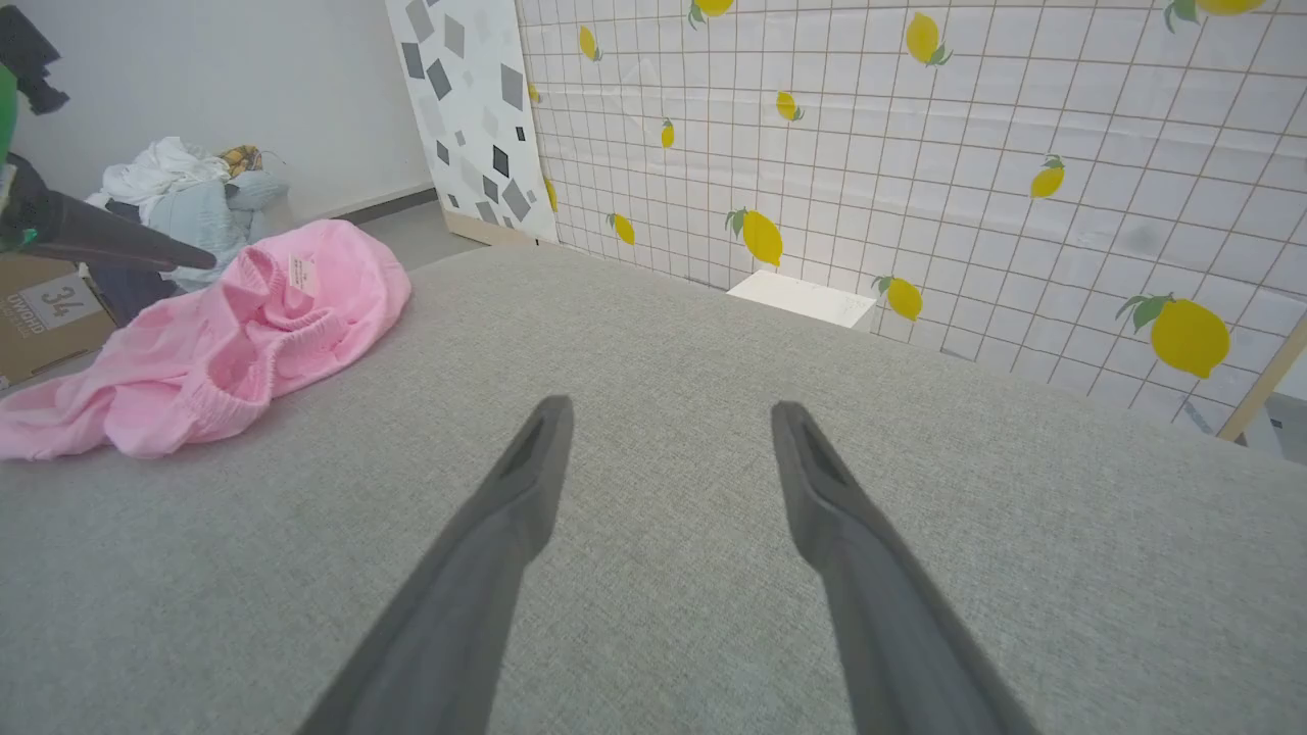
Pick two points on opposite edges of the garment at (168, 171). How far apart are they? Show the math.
Actual size ~ 19.6 cm
Edge pixels: (117, 199), (206, 152)
Apparent size = sqrt((206 - 117)**2 + (199 - 152)**2) = 101 px
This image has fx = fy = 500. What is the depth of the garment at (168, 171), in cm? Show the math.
Distance = focal length * actual size / apparent size = 500 * 19.6 / 101 = 97.0 cm
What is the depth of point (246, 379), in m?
0.255
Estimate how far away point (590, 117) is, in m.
0.915
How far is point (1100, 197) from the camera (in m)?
0.506
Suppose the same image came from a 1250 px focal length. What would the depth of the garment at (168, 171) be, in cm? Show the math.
Distance = focal length * actual size / apparent size = 1250 * 19.6 / 101 = 242.6 cm
